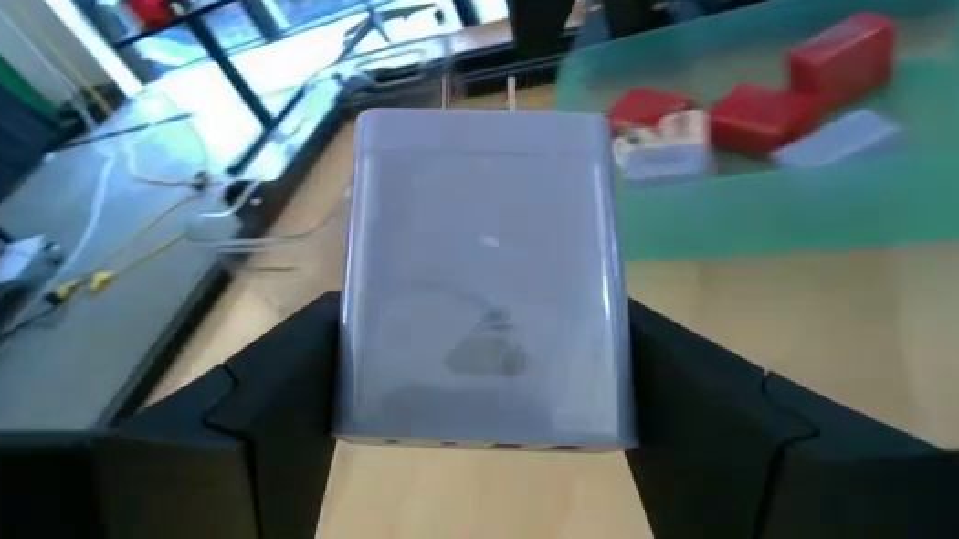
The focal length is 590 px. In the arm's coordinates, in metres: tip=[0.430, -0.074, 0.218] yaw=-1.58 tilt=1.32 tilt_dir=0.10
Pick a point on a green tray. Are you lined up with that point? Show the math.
Green tray: at (912, 194)
Where the gripper would land if lowered vertically: (471, 319)
Offset right in the image ~ 0.187 m
Offset up in the image ~ 0.168 m
Image right, in the arm's axes = (cos(yaw), sin(yaw)) = (cos(-1.58), sin(-1.58)) = (-0.009, -1.000)
Image up, in the arm's axes = (-sin(yaw), cos(yaw)) = (1.000, -0.009)
Move = offset right * image right + offset up * image up = 0.187 * (-0.009, -1.000) + 0.168 * (1.000, -0.009) = (0.166, -0.189) m
Target = tip + move = (0.430, -0.074) + (0.166, -0.189) = (0.596, -0.263) m
Length of the move = sqrt(0.166**2 + (-0.189)**2) = 0.252 m
Lined up (within 0.02 m)? 0.252 >= 0.02, so no
